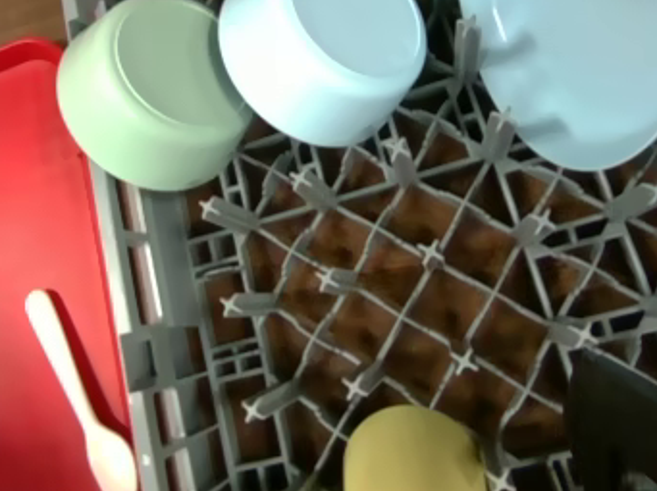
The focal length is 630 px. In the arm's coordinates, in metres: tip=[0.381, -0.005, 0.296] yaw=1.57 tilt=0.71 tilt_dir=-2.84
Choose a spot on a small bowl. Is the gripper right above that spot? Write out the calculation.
Small bowl: at (157, 116)
Spot straight below the gripper: (393, 329)
Offset right in the image: about -0.109 m
Offset up in the image: about 0.108 m
Image right, in the arm's axes = (cos(yaw), sin(yaw)) = (cos(1.57), sin(1.57)) = (0.001, 1.000)
Image up, in the arm's axes = (-sin(yaw), cos(yaw)) = (-1.000, 0.001)
Move = offset right * image right + offset up * image up = -0.109 * (0.001, 1.000) + 0.108 * (-1.000, 0.001) = (-0.108, -0.109) m
Goal = tip + move = (0.381, -0.005) + (-0.108, -0.109) = (0.273, -0.114) m
Distance to move = sqrt((-0.108)^2 + (-0.109)^2) = 0.153 m
Lined up (within 0.02 m)? 0.153 >= 0.02, so no
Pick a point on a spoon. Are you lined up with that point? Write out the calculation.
Spoon: at (110, 455)
Spot straight below the gripper: (393, 329)
Offset right in the image: about -0.181 m
Offset up in the image: about -0.081 m
Image right, in the arm's axes = (cos(yaw), sin(yaw)) = (cos(1.57), sin(1.57)) = (0.001, 1.000)
Image up, in the arm's axes = (-sin(yaw), cos(yaw)) = (-1.000, 0.001)
Move = offset right * image right + offset up * image up = -0.181 * (0.001, 1.000) + (-0.081) * (-1.000, 0.001) = (0.081, -0.181) m
Goal = tip + move = (0.381, -0.005) + (0.081, -0.181) = (0.462, -0.186) m
Distance to move = sqrt(0.081^2 + (-0.181)^2) = 0.198 m
Lined up (within 0.02 m)? 0.198 >= 0.02, so no
